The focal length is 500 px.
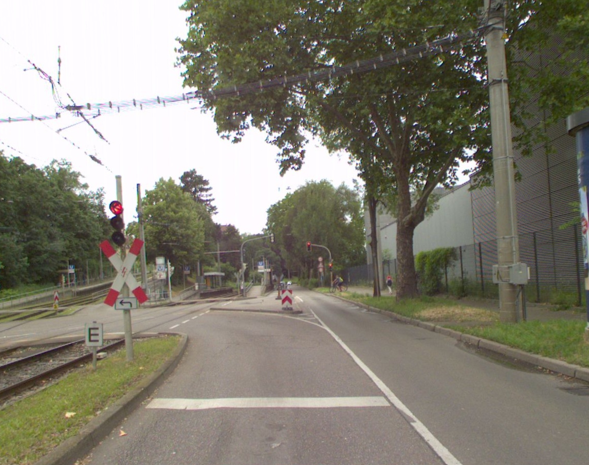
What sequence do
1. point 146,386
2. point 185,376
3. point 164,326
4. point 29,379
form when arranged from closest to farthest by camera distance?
point 146,386, point 185,376, point 29,379, point 164,326

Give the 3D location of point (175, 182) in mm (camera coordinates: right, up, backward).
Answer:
(-15038, 6048, -62461)

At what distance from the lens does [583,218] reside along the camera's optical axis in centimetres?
948

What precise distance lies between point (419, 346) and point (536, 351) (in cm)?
283

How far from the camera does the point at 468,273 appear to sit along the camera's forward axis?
2526cm

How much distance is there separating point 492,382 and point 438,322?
854cm

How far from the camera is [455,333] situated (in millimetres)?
12863

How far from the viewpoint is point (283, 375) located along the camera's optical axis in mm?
7840

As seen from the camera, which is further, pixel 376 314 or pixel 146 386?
pixel 376 314

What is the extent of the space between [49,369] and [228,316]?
490 inches

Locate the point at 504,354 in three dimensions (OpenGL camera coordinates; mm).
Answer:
(4196, -2429, -9972)

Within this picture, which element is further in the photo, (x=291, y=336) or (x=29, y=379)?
(x=291, y=336)

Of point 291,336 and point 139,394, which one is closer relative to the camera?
point 139,394

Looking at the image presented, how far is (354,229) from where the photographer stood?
78.3 meters

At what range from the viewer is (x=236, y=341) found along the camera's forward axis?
12.4m

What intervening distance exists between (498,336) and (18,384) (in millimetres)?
9343

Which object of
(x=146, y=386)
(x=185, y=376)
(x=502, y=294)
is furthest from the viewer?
(x=502, y=294)

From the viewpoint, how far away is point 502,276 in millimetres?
12736

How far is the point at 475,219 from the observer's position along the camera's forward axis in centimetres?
3135

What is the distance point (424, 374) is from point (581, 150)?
203 inches

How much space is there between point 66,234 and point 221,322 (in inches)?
2604

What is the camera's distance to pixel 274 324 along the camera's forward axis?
17.5 m

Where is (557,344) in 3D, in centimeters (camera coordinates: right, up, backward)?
(467, -199, -893)
